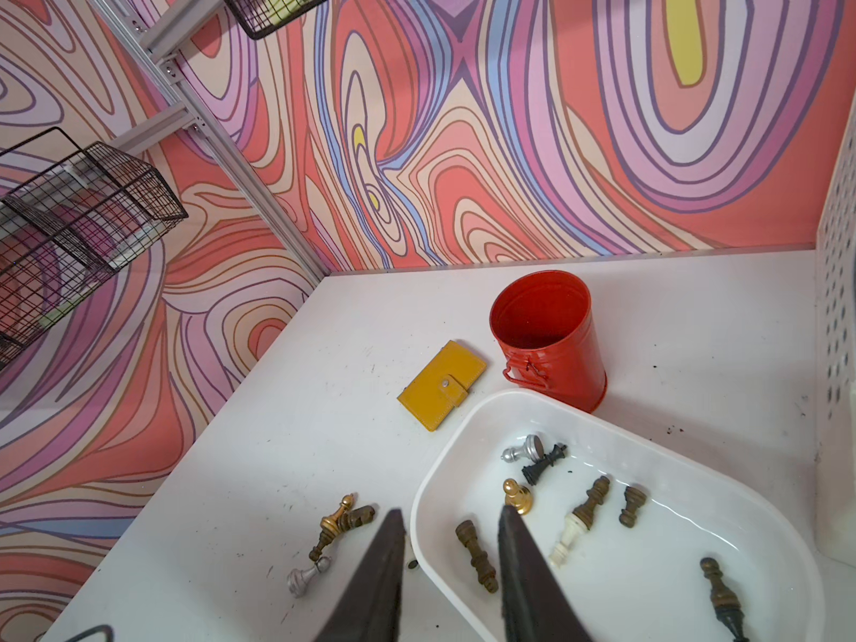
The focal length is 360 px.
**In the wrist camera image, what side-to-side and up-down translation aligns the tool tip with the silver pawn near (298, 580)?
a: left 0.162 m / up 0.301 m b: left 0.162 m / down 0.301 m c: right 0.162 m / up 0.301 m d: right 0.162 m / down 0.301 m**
b

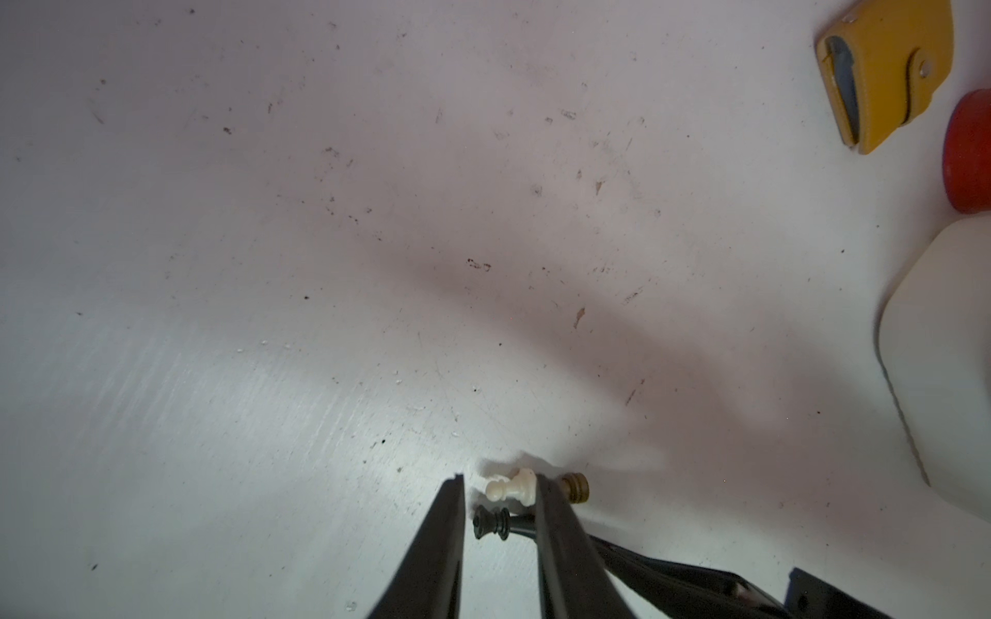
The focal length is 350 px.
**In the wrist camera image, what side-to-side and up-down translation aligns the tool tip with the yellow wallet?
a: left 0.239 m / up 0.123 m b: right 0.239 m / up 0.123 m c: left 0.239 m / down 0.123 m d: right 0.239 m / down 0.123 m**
b

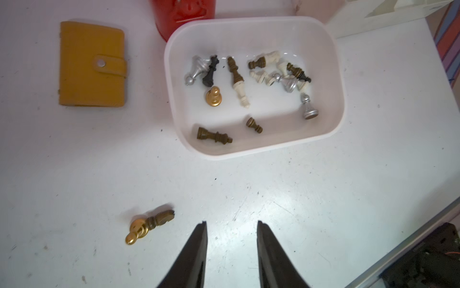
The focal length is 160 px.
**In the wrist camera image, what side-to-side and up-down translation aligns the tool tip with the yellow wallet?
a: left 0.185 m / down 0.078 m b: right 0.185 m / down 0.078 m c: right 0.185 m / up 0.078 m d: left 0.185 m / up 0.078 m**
d

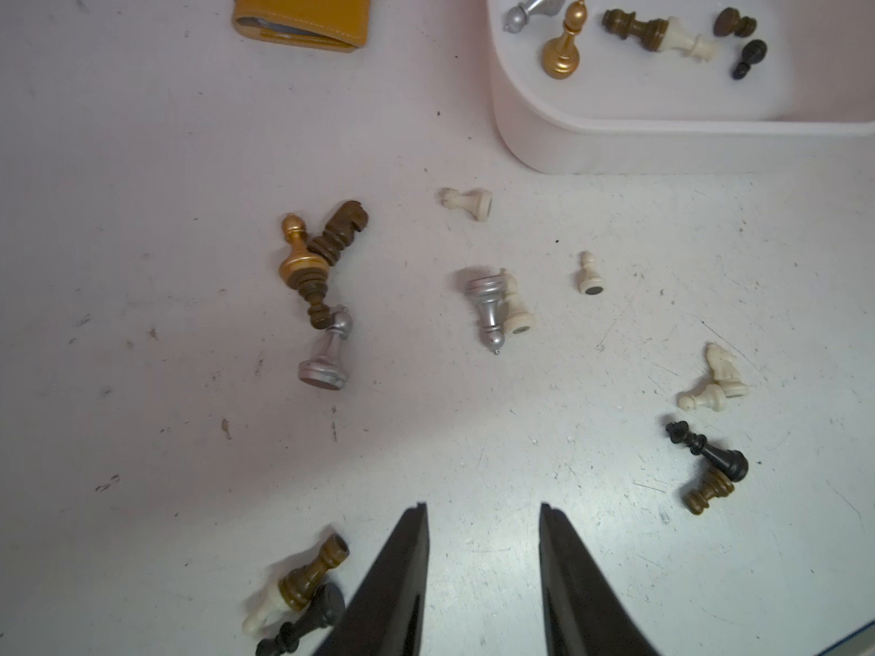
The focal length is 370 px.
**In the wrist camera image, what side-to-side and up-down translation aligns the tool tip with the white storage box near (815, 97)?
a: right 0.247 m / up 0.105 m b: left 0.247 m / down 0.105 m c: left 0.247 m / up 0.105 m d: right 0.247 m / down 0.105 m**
a

